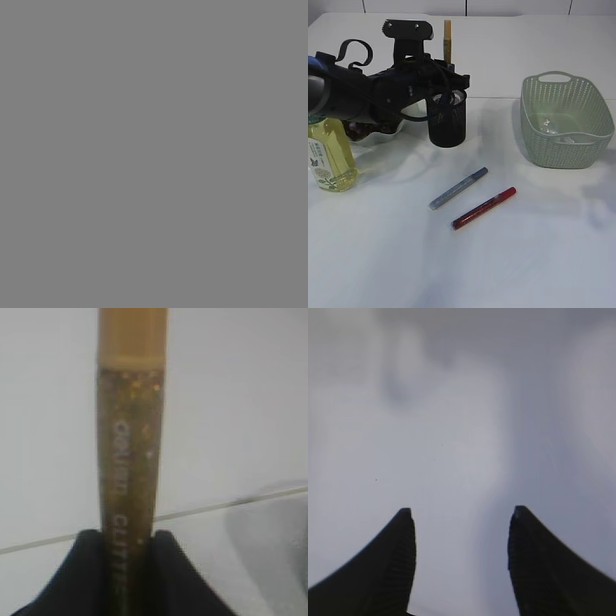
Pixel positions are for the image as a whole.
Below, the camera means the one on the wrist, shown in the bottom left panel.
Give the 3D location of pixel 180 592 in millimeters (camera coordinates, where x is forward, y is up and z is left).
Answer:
(90, -24, -5)

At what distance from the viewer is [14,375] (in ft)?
1.612

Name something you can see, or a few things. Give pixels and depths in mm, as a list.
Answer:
- glue stick [131,414]: 96 mm

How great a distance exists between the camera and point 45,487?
1.212ft

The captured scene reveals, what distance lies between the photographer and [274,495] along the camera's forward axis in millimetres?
407

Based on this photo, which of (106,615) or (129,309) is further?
(106,615)

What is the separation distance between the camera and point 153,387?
9.5cm

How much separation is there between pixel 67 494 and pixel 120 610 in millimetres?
259

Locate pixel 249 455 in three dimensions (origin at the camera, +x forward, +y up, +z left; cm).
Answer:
(44.5, 0.7, -8.6)

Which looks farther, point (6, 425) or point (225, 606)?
point (6, 425)

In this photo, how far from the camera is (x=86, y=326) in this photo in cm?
61.2

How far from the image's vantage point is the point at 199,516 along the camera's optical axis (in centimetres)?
37.2

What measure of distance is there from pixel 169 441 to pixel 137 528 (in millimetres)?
339

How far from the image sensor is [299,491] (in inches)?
16.36

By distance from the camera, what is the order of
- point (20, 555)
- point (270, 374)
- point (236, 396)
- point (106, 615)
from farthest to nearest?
1. point (270, 374)
2. point (236, 396)
3. point (20, 555)
4. point (106, 615)

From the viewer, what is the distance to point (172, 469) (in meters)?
0.412

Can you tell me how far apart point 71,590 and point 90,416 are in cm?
37.2

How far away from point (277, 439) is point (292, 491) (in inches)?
2.92
